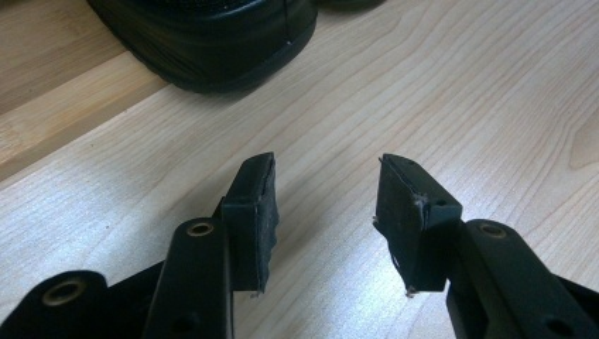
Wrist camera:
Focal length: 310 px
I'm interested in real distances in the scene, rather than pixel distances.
Operator: I'm wondering how far pixel 328,204 is from pixel 396,126.
Robot: Around 2.3 in.
Operator: Tell me the distance from the camera to pixel 536,238.
Robot: Roughly 6.1 in from the viewpoint.
Operator: Which is closer to the camera if you compare pixel 96,253 and pixel 396,126?
Robot: Pixel 96,253 sits closer.
Operator: Report the point-to-point distance between pixel 14,153 and pixel 536,238.
Robot: Straight line: 9.6 in.
